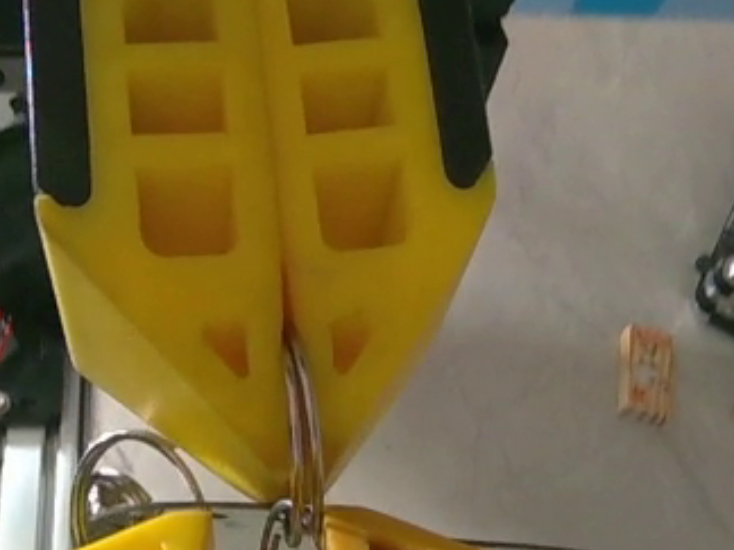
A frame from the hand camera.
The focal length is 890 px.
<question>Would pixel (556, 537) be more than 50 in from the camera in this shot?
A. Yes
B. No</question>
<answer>B</answer>
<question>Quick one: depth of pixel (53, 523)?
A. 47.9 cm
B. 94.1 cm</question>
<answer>A</answer>
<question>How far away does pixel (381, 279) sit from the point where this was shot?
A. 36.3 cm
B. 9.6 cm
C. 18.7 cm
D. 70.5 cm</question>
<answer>B</answer>
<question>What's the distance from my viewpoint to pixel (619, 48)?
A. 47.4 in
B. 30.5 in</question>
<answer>B</answer>
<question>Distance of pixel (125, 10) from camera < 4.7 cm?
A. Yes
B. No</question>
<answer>B</answer>
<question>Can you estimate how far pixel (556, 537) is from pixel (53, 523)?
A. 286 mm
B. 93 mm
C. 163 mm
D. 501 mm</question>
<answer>A</answer>
